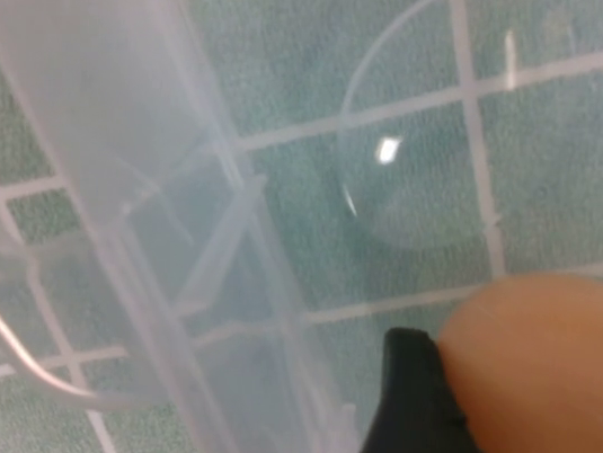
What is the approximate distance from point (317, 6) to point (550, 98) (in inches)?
1.74

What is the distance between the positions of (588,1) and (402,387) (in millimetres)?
72

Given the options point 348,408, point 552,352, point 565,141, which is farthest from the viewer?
point 348,408

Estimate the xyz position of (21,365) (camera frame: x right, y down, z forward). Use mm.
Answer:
(-67, 34, 168)

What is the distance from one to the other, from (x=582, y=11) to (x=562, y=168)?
0.089ft

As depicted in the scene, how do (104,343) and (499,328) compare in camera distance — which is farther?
(104,343)

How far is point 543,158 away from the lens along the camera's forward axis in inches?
4.92

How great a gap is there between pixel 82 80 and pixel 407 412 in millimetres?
97

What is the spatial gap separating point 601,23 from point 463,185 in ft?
0.116

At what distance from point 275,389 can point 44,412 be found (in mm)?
62

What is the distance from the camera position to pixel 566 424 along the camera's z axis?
9.5cm

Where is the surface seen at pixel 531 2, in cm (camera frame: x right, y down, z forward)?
(3.9, -3.8, 11.7)

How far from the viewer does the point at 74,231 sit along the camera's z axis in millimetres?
154

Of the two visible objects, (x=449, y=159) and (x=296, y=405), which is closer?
(x=449, y=159)

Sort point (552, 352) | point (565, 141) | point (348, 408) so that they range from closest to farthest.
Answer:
point (552, 352) → point (565, 141) → point (348, 408)

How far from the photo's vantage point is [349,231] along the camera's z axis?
0.440 feet

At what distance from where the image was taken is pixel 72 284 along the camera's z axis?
0.520 feet

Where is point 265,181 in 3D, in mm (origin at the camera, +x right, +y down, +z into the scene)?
(-7, -9, 134)

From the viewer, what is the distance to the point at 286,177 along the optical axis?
13.3 centimetres

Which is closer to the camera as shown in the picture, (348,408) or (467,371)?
(467,371)

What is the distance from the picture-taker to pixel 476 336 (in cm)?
10.7

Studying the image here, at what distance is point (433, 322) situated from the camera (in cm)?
13.8

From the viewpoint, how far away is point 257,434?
157 millimetres
